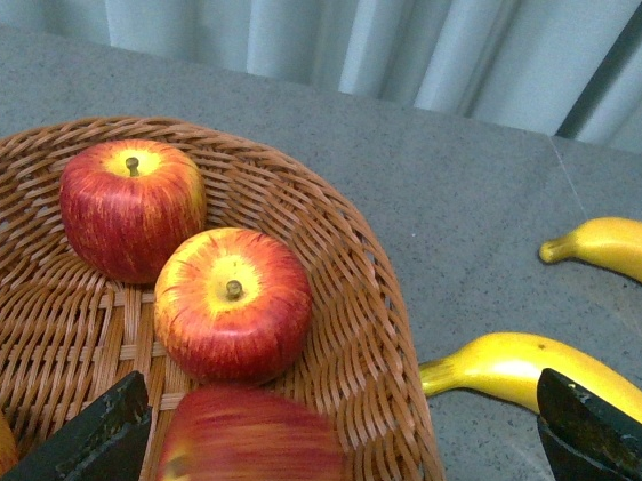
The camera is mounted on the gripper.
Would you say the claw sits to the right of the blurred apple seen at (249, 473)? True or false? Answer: True.
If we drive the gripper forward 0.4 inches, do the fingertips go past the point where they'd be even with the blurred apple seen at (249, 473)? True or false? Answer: False.
